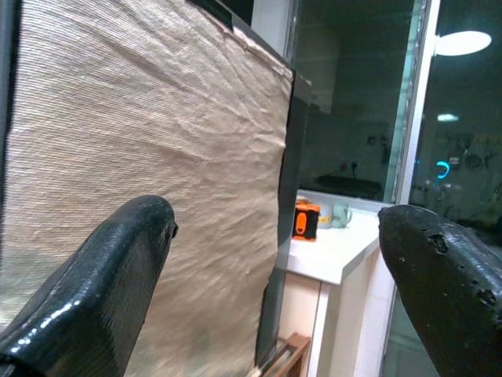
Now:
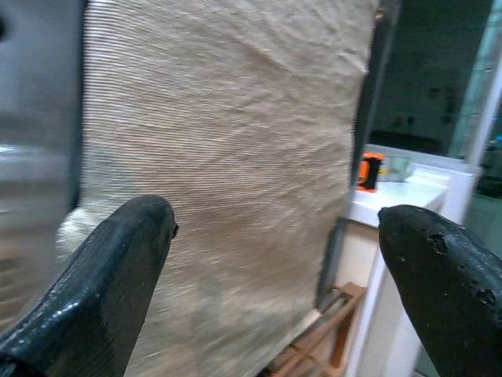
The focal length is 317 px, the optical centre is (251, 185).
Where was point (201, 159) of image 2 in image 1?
hidden
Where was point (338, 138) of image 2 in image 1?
[261, 206]
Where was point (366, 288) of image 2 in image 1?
[311, 338]
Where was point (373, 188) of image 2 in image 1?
[314, 236]
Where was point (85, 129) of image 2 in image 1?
[1, 233]
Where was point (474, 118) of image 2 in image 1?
[399, 168]
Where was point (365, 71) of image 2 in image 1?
[284, 145]
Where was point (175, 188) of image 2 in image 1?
hidden
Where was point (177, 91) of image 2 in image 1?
[93, 194]
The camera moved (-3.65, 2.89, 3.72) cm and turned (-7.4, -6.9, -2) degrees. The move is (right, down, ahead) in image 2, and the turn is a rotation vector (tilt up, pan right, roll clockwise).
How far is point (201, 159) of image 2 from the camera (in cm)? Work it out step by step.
Same point in image 1: hidden, so can't triangulate
Estimated depth ~ 20.4 cm
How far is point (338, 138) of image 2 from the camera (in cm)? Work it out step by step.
Same point in image 1: (261, 206)
Lens distortion: small
Without the rotation = (261, 206) rotated by (7.4, 6.9, 2) degrees = (300, 166)
Parallax in x = 300 - 338 = -38 px
Pixels from centre = 300 - 251 = 49 px
Depth = (focal length * move right - pixels from centre * move ahead) / parallax = (317 * (-3.65) - 49 * 3.72) / (-38) = (-1157.05 - 182.28) / (-38) = -1339.33 / (-38) = 35.2 cm
